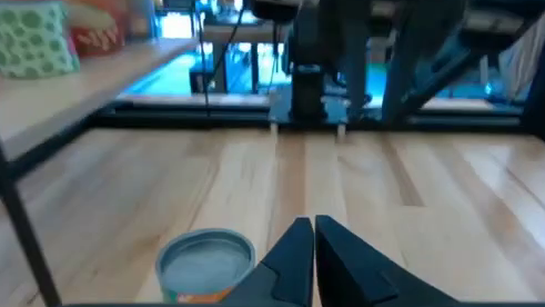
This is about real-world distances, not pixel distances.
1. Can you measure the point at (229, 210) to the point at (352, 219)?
It's about 13.3 centimetres.
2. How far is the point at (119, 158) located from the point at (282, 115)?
Looks like 25.7 centimetres.
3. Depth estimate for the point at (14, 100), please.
Somewhere near 25.1 centimetres.
